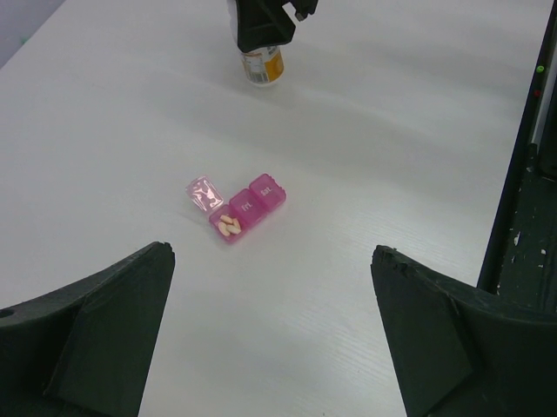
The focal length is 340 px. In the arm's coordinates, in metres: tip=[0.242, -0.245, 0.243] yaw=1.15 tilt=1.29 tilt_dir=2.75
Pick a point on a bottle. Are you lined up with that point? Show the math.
Bottle: at (264, 65)
Going straight down, the gripper lands at: (289, 313)
Error right in the image ≈ -0.026 m
Error up in the image ≈ 0.292 m
Image right, in the arm's axes = (cos(yaw), sin(yaw)) = (cos(1.15), sin(1.15)) = (0.408, 0.913)
Image up, in the arm's axes = (-sin(yaw), cos(yaw)) = (-0.913, 0.408)
Move = error right * image right + error up * image up = -0.026 * (0.408, 0.913) + 0.292 * (-0.913, 0.408) = (-0.277, 0.095) m
Goal = tip + move = (0.242, -0.245) + (-0.277, 0.095) = (-0.035, -0.150) m
Length of the move = sqrt((-0.277)^2 + 0.095^2) = 0.293 m
Lined up (within 0.02 m)? 0.293 >= 0.02, so no
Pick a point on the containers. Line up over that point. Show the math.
Containers: at (248, 208)
Going straight down, the gripper lands at: (289, 313)
Error right in the image ≈ -0.043 m
Error up in the image ≈ 0.109 m
Image right, in the arm's axes = (cos(yaw), sin(yaw)) = (cos(1.15), sin(1.15)) = (0.408, 0.913)
Image up, in the arm's axes = (-sin(yaw), cos(yaw)) = (-0.913, 0.408)
Move = error right * image right + error up * image up = -0.043 * (0.408, 0.913) + 0.109 * (-0.913, 0.408) = (-0.117, 0.005) m
Goal = tip + move = (0.242, -0.245) + (-0.117, 0.005) = (0.125, -0.240) m
Length of the move = sqrt((-0.117)^2 + 0.005^2) = 0.117 m
Already lined up (within 0.02 m)? 0.117 >= 0.02, so no
